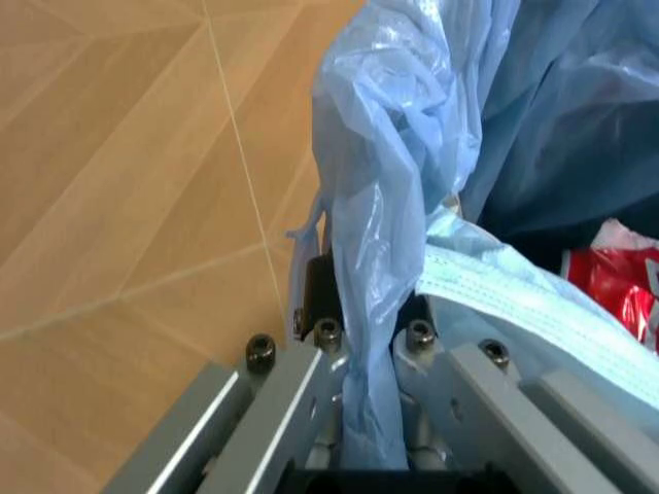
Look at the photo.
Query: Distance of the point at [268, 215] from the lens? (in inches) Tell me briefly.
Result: The distance between the lens and the point at [268, 215] is 20.6 inches.
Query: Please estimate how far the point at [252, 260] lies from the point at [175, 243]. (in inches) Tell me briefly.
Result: distance from the point at [252, 260] to the point at [175, 243] is roughly 4.5 inches
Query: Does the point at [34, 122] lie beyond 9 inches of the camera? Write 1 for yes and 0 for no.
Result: 1
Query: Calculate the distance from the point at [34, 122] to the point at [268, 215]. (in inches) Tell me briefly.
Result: Between the point at [34, 122] and the point at [268, 215], the distance is 15.3 inches.
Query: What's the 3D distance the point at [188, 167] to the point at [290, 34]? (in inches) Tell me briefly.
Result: The distance separating the point at [188, 167] and the point at [290, 34] is roughly 12.3 inches.
